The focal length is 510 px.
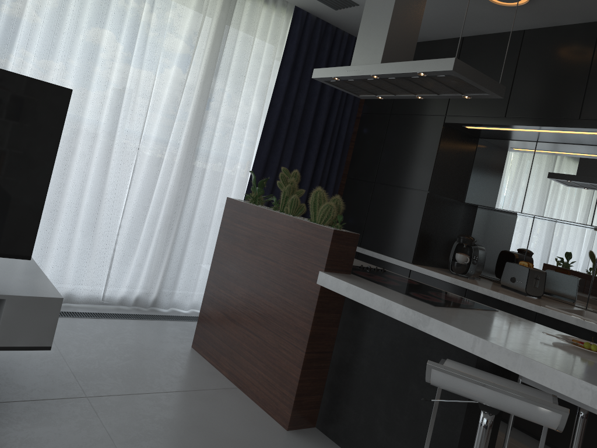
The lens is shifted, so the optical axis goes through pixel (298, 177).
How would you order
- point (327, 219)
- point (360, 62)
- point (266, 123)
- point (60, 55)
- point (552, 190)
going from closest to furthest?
1. point (327, 219)
2. point (360, 62)
3. point (60, 55)
4. point (552, 190)
5. point (266, 123)

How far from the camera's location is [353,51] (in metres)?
4.62

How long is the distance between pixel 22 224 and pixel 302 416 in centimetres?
152

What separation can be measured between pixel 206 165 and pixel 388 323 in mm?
2112

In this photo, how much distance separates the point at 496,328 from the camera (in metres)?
1.98

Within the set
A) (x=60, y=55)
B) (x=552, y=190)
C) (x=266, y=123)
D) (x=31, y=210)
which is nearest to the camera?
(x=31, y=210)

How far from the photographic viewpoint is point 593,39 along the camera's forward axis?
3.19 m

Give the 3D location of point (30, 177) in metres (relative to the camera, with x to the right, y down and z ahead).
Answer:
(-1.05, 0.00, 2.02)

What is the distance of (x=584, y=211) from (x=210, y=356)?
2.63 m

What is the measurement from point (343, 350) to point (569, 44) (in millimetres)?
2415

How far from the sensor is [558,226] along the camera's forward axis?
3.79 metres

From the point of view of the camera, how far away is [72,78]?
3.34 metres

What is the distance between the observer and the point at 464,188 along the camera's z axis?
13.8 feet

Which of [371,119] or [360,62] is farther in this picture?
[371,119]

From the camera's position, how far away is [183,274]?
3968 millimetres

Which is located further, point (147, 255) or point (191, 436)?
point (147, 255)

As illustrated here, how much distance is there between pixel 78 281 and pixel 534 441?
301 centimetres

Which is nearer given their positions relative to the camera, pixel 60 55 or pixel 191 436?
pixel 191 436

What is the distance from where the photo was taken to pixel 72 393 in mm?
2282

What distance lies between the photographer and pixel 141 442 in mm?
2021

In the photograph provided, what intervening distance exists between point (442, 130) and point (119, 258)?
8.40ft

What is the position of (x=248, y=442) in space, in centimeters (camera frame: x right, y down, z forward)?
(-22, 114, 221)

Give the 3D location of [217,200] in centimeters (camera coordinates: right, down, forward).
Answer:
(-64, 18, 405)
